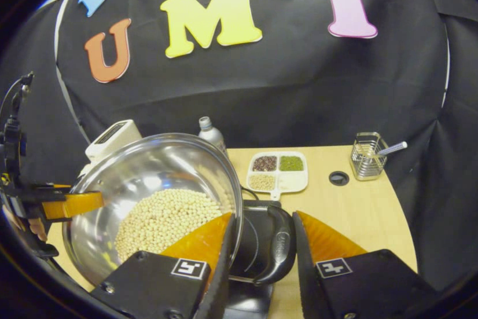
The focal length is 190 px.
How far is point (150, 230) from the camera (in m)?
0.182
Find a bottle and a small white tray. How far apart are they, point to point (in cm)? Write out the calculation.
Bottle: at (210, 134), depth ~ 43.4 cm
Small white tray: at (290, 180), depth ~ 45.9 cm
Difference across the image ~ 23.6 cm
Depth difference = 45.9 - 43.4 = 2.5 cm
Straight-line distance = sqrt(difference across the image**2 + depth difference**2) = sqrt(23.6**2 + 2.5**2) = 23.7 cm
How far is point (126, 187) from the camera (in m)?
0.226
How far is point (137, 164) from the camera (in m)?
0.236
